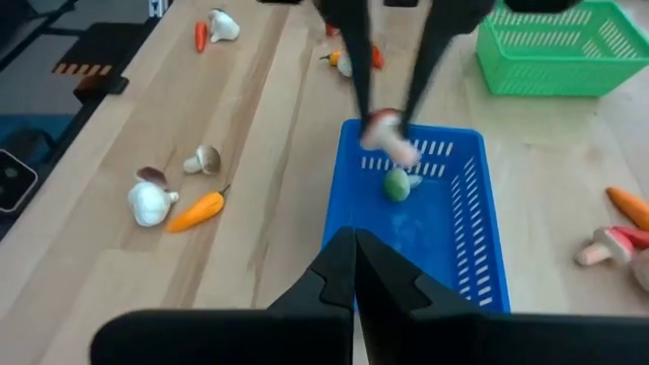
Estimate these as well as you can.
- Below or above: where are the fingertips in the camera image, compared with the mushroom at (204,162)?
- The fingertips appear below the mushroom at (204,162) in the camera image.
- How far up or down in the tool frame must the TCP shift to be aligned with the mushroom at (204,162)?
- The TCP, moving up or down in the gripper's frame to center on the mushroom at (204,162), needs to go 0.031 m down.
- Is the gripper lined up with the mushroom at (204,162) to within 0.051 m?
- Nope
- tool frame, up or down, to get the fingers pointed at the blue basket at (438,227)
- To aim directly at the blue basket at (438,227), the end effector must shift, in its own frame, down.
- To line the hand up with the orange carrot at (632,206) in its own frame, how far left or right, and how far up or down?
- Move the gripper 0.250 m to the right and 0.059 m down.
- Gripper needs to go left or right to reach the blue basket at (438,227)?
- My answer: right.
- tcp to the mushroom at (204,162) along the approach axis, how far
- 0.192 m or so.
